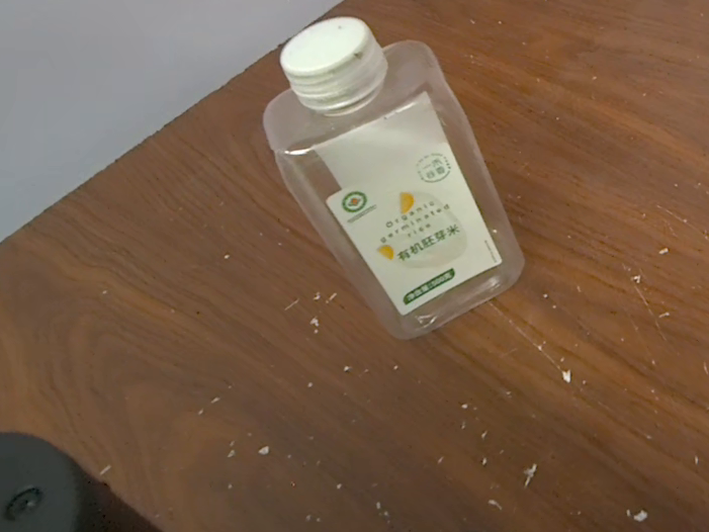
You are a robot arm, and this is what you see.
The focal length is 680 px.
Query: For this image, determine the depth of the spot at (575, 228). I need it in centimetres. Answer in a sentence.
Result: The spot at (575, 228) sits about 40.9 cm away.
Query: Of the spot at (541, 335) and the spot at (198, 29), which one is farther from the camera? Answer in a sentence.
Result: My answer is the spot at (198, 29).
Query: farther from camera: the spot at (66, 328) or the spot at (65, 118)? Answer in a sentence.
Result: The more distant is the spot at (65, 118).
Query: So how far away from us is the spot at (111, 238) in this picture? I need it in centimetres. Answer in a sentence.
Result: Its depth is about 59.8 cm.
Query: the depth at the spot at (159, 47)? I need it in centimetres. Answer in a sentence.
Result: The camera is 68.4 cm from the spot at (159, 47).
Query: Distance from the spot at (198, 29) to the spot at (65, 118)? I need it in centimetres. Answer in a sentence.
Result: It comes to 12.1 cm.
